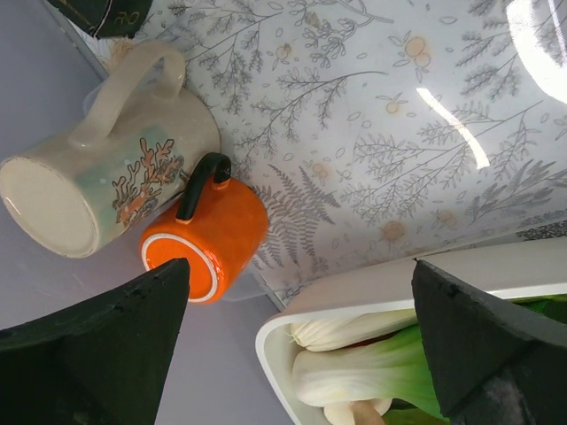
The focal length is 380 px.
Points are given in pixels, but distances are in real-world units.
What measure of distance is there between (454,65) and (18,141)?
0.339 metres

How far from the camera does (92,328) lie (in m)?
0.084

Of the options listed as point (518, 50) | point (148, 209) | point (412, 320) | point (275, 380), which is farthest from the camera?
point (275, 380)

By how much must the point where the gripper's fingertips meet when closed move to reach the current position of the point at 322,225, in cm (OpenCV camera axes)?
(3.0, -0.9, 19.7)

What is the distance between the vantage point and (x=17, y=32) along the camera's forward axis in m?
0.344

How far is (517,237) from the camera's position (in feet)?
0.939

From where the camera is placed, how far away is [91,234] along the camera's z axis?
23.9 centimetres

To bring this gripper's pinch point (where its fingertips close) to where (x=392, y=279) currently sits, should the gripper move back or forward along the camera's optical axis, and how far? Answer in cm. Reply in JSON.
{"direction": "forward", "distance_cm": 14.3}

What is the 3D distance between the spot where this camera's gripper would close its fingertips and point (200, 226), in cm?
16.6

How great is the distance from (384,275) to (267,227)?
12.0 centimetres

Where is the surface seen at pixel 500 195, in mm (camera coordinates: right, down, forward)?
(163, -13, 275)

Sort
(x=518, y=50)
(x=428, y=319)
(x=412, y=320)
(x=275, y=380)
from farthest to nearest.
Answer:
(x=275, y=380) > (x=412, y=320) > (x=518, y=50) > (x=428, y=319)

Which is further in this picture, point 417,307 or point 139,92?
point 139,92

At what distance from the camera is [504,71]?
235mm

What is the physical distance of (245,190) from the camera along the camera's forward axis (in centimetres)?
34.8

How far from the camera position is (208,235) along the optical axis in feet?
0.983

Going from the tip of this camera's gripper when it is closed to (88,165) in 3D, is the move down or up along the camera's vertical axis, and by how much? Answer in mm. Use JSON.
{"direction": "up", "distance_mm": 49}

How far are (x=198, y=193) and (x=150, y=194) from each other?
4.0cm

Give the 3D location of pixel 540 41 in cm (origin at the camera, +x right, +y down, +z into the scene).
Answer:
(15.5, -10.4, 22.0)

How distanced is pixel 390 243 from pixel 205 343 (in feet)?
0.703

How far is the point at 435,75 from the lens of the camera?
0.251 meters

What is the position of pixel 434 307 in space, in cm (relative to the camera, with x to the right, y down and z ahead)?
(4.8, 3.0, 11.9)

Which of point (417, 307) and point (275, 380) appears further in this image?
point (275, 380)

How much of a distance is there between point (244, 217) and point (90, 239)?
127 millimetres

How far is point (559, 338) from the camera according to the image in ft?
0.225

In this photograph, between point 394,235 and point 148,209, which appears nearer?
point 148,209

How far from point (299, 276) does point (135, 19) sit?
0.870 ft
